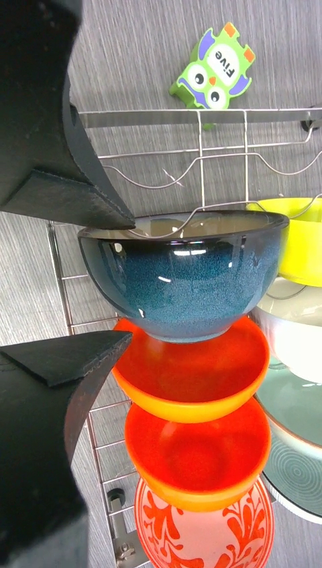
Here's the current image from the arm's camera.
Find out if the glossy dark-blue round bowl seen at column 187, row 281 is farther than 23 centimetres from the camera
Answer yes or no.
No
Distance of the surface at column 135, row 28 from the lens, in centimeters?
23.0
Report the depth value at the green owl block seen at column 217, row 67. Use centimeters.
23.9
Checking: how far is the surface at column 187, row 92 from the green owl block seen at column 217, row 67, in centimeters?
3.3
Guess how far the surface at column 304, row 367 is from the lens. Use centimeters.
20.8
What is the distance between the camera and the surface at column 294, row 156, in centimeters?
30.1
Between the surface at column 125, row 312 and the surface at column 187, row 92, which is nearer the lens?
surface at column 125, row 312
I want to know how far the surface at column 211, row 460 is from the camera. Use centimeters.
22.6
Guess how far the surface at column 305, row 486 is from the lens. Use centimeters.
24.8
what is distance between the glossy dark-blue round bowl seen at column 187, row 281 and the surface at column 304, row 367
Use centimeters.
14.0
